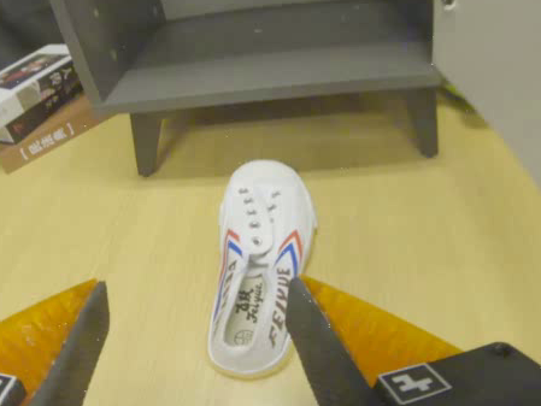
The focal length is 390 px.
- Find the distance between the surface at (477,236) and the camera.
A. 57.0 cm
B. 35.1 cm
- B. 35.1 cm
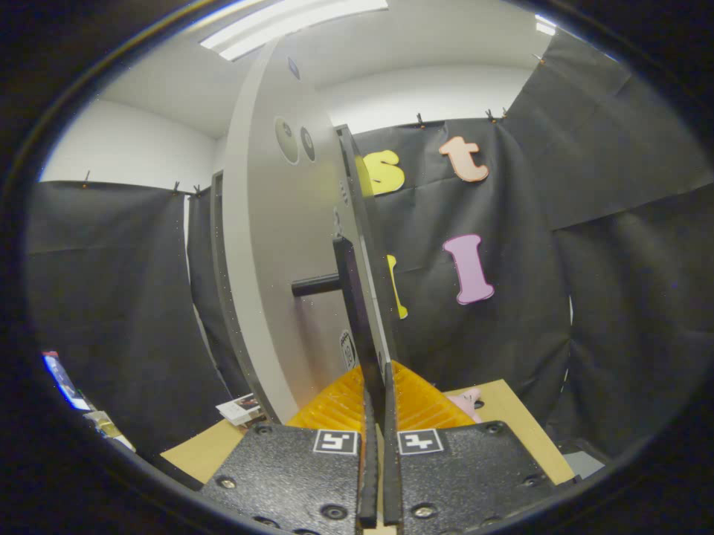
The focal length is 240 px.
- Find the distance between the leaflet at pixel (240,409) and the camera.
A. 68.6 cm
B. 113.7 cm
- A. 68.6 cm
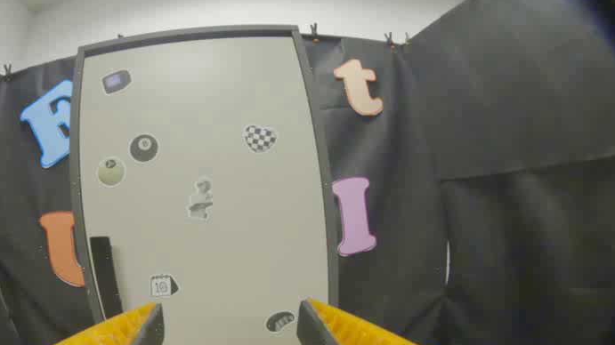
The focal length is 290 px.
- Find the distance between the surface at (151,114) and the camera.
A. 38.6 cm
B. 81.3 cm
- A. 38.6 cm
